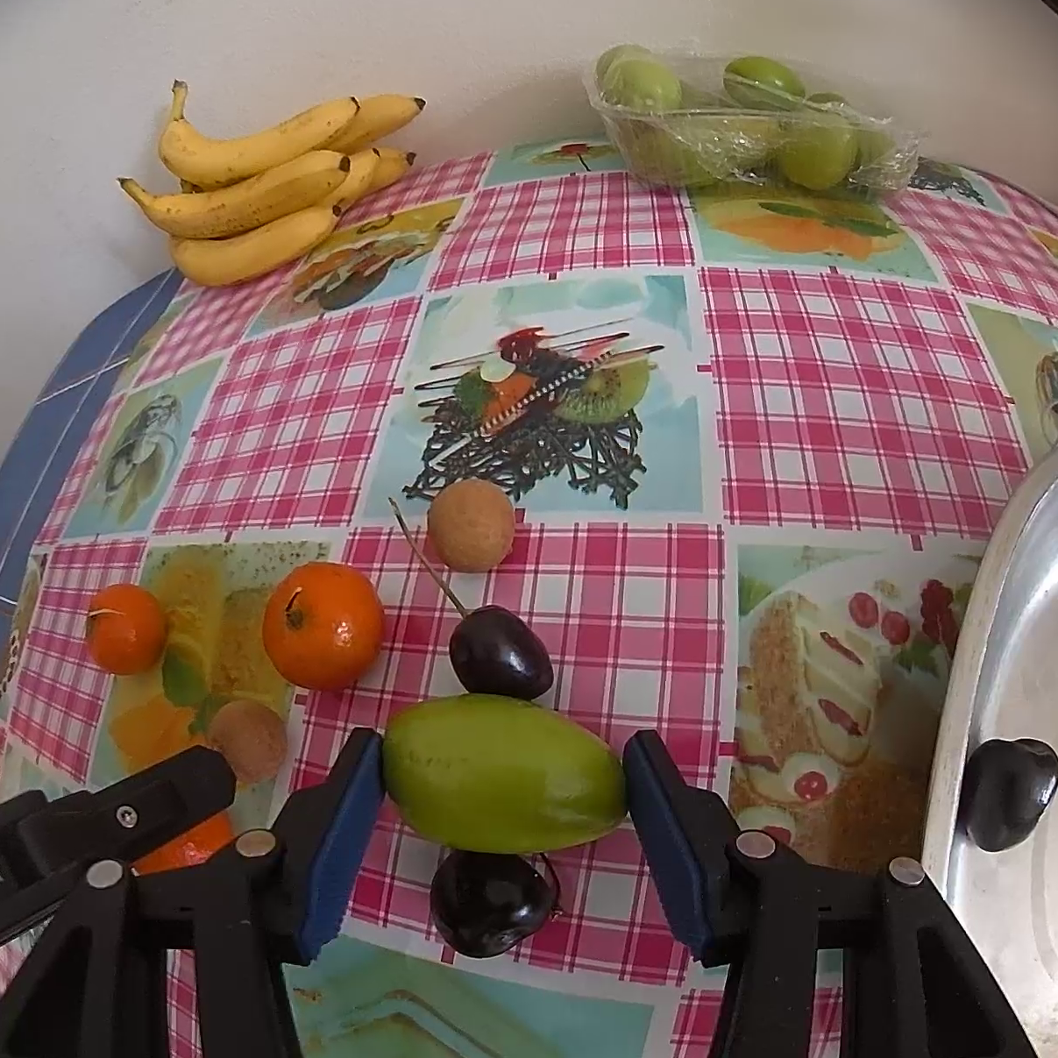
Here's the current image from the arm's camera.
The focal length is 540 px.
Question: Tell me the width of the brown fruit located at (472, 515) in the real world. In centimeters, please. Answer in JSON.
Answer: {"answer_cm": 2.5}

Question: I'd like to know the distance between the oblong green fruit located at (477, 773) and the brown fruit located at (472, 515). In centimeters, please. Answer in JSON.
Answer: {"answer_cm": 7.0}

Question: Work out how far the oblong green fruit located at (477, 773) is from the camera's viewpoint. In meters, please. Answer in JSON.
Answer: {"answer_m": 0.107}

